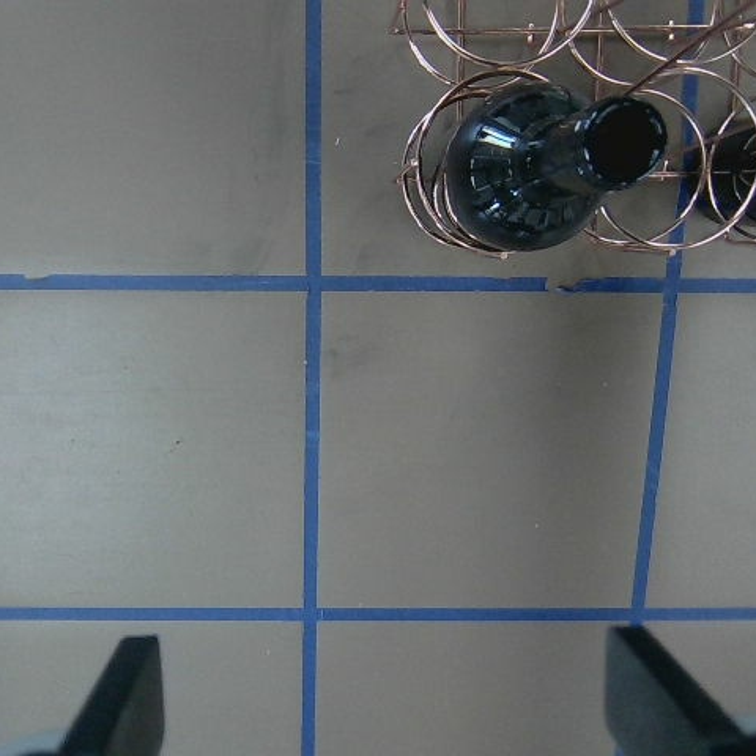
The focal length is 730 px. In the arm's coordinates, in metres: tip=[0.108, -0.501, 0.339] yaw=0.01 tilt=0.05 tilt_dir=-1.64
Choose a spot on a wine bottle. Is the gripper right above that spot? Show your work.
Wine bottle: pixel (533, 161)
Where the gripper would land: (345, 393)
Error right in the picture: about 0.067 m
Error up in the picture: about 0.122 m
Picture right, in the arm's axes = (cos(yaw), sin(yaw)) = (cos(0.01), sin(0.01)) = (1.000, 0.010)
Picture up, in the arm's axes = (-sin(yaw), cos(yaw)) = (-0.010, 1.000)
Move = error right * picture right + error up * picture up = 0.067 * (1.000, 0.010) + 0.122 * (-0.010, 1.000) = (0.066, 0.123) m
New position = tip + move = (0.108, -0.501) + (0.066, 0.123) = (0.174, -0.378) m
Length of the move = sqrt(0.066^2 + 0.123^2) = 0.140 m
Lined up (within 0.02 m)? 0.140 >= 0.02, so no
